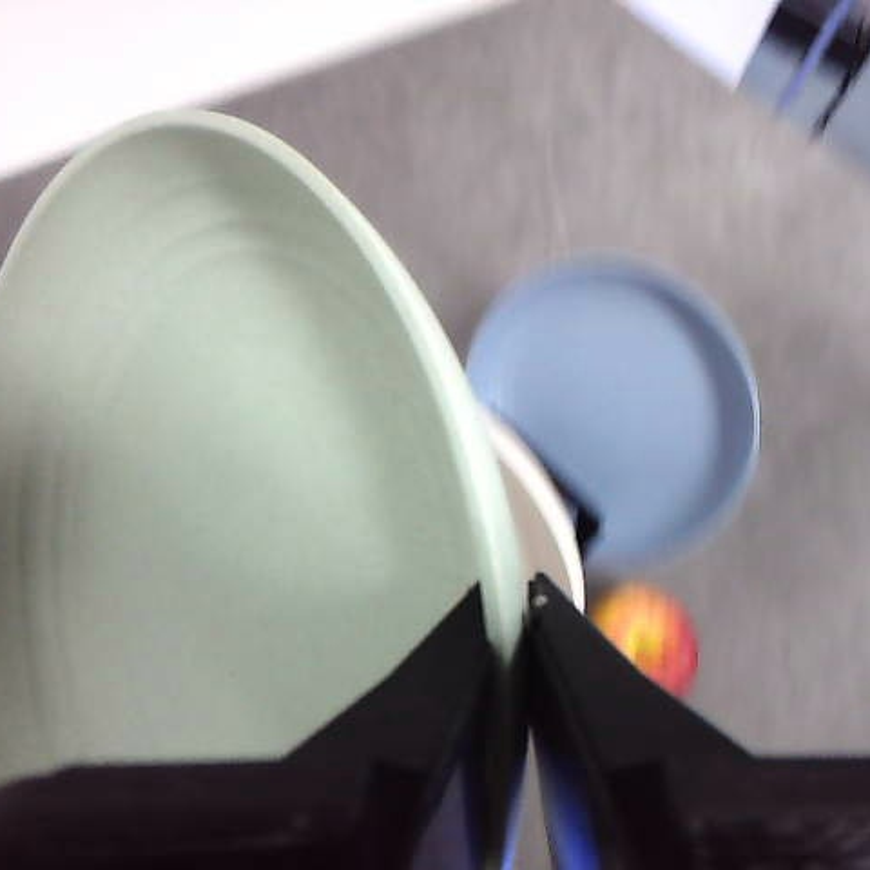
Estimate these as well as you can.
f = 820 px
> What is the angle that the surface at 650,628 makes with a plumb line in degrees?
About 84°
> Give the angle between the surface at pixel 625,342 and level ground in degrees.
About 63°
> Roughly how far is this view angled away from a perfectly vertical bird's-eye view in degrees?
About 32°
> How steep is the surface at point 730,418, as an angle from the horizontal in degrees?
About 77°
